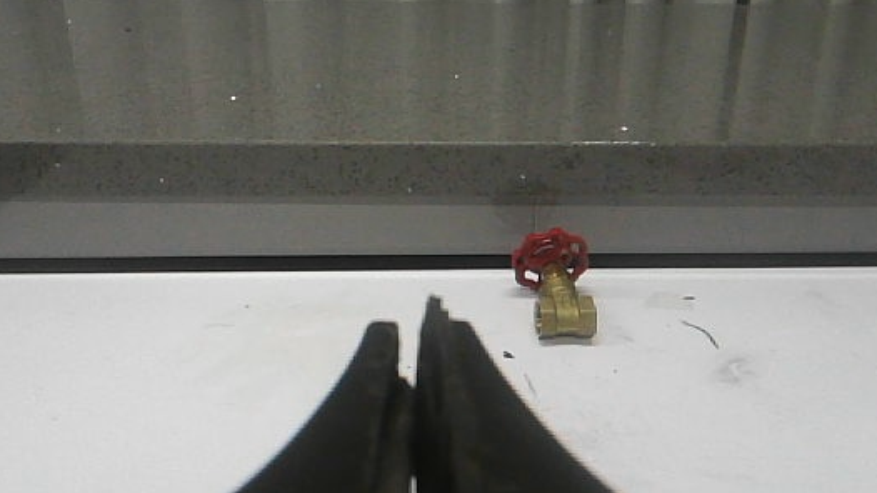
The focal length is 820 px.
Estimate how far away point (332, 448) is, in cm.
8.1
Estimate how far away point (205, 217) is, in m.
0.567
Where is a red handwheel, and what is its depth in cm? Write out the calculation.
Location: (549, 247)
Edges: (512, 266), (585, 248)
Apparent size = √((585 − 512)² + (266 − 248)²) = 75 px
Real size ≈ 4.9 cm
Depth = focal length × real size ÷ apparent size = 820 × 4.9 ÷ 75 = 53.6 cm
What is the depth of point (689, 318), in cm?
52.0
